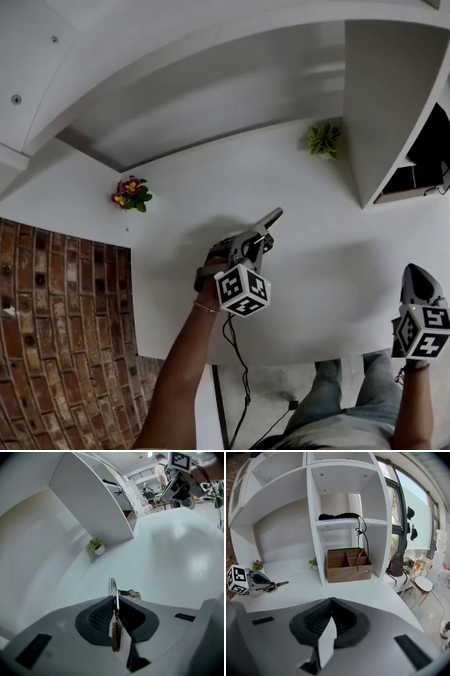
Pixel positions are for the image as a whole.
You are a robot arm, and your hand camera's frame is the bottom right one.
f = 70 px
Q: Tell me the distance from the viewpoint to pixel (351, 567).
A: 25.2 cm.
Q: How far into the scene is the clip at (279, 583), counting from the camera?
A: 28.1 cm.
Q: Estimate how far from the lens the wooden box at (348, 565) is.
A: 27.3 cm.
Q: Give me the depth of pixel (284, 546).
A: 48.7 cm.
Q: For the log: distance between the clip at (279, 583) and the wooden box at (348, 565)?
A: 38.2 cm.
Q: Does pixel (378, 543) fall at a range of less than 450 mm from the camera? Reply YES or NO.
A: YES.
